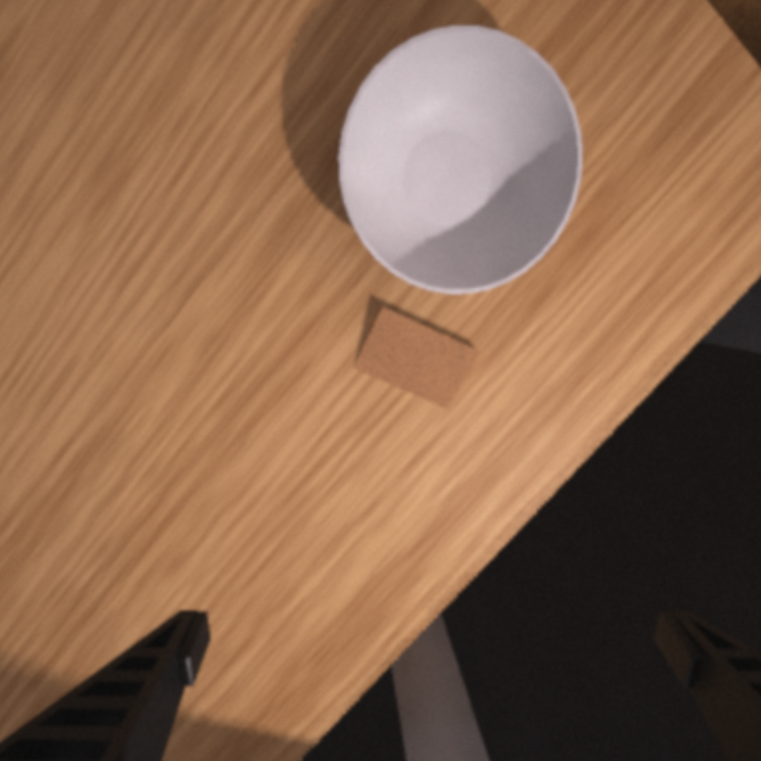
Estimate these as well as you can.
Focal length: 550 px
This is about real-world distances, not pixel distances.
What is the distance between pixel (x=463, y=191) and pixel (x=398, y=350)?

about 13.5 centimeters

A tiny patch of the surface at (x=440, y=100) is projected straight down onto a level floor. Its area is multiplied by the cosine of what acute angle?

about 36 degrees

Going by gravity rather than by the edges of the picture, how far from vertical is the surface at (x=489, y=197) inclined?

about 83 degrees

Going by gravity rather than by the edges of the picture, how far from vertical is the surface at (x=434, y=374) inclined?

about 76 degrees

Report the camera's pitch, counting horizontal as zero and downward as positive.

about 78 degrees

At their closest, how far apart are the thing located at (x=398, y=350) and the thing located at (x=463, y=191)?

about 3.7 centimeters

